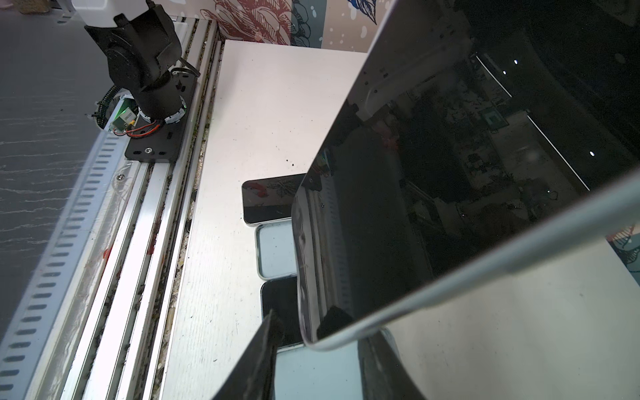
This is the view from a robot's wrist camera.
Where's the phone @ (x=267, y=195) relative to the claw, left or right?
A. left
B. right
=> A
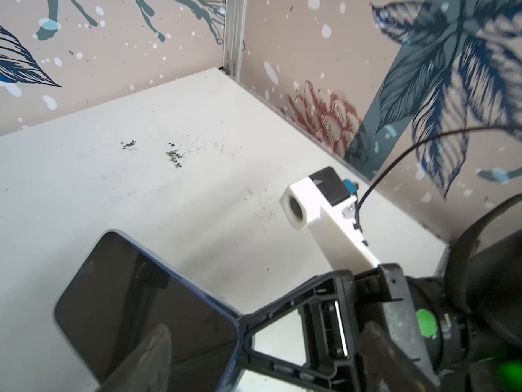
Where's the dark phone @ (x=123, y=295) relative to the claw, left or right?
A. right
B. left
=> B
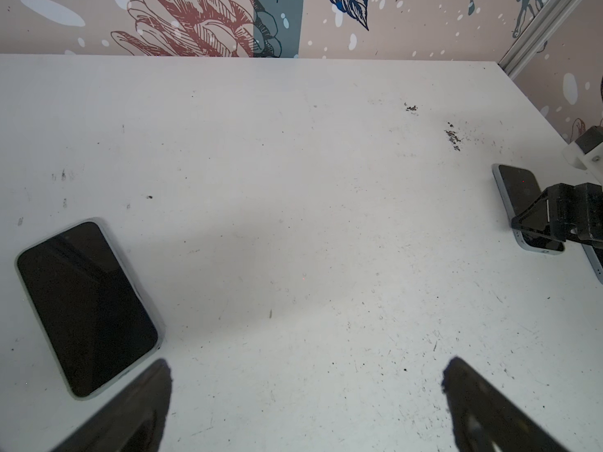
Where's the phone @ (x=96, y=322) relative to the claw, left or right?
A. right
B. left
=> B
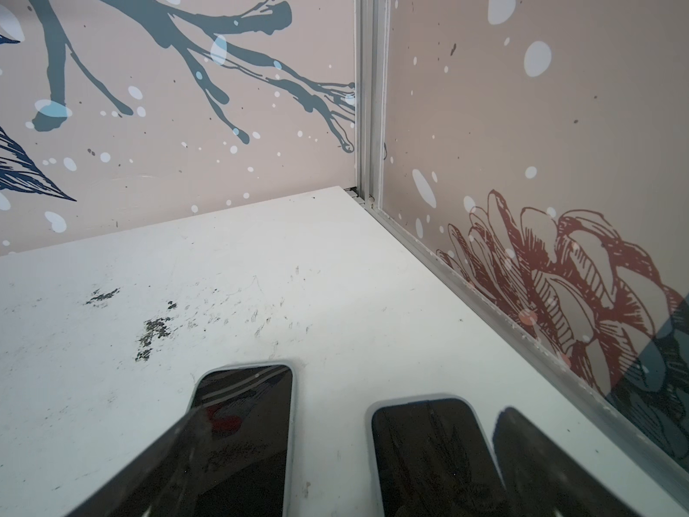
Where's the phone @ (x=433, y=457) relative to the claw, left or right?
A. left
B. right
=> B
